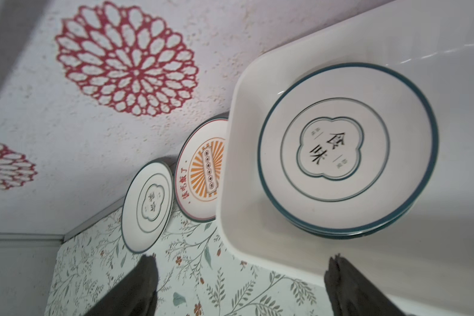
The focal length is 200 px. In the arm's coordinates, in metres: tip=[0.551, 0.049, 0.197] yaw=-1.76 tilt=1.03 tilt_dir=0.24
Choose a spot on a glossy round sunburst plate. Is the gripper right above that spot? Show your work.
Glossy round sunburst plate: at (198, 169)
Going straight down, the gripper lands at: (333, 259)
Error right in the image ~ -0.219 m
Error up in the image ~ 0.143 m
Image right, in the arm's axes = (cos(yaw), sin(yaw)) = (cos(-1.76), sin(-1.76)) = (-0.188, -0.982)
Image up, in the arm's axes = (-sin(yaw), cos(yaw)) = (0.982, -0.188)
Move = error right * image right + error up * image up = -0.219 * (-0.188, -0.982) + 0.143 * (0.982, -0.188) = (0.182, 0.188) m
Target = tip + move = (0.551, 0.049) + (0.182, 0.188) = (0.733, 0.237) m
Distance to move = sqrt(0.182**2 + 0.188**2) = 0.262 m
Lined up (within 0.02 m)? 0.262 >= 0.02, so no
